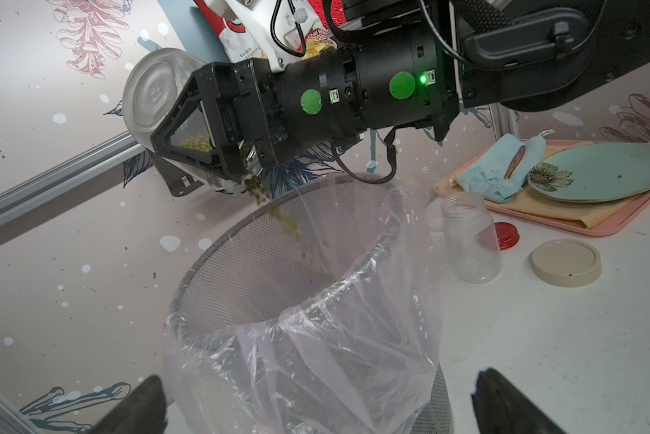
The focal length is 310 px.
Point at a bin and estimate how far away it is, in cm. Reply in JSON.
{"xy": [208, 260], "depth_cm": 35.8}
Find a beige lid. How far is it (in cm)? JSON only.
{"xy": [565, 262], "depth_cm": 45.3}
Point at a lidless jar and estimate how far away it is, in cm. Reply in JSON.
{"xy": [153, 91], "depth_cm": 24.9}
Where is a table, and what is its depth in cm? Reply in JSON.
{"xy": [594, 347], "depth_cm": 36.2}
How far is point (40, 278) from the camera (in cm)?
50.8
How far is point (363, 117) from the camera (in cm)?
20.4
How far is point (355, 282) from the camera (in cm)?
20.0
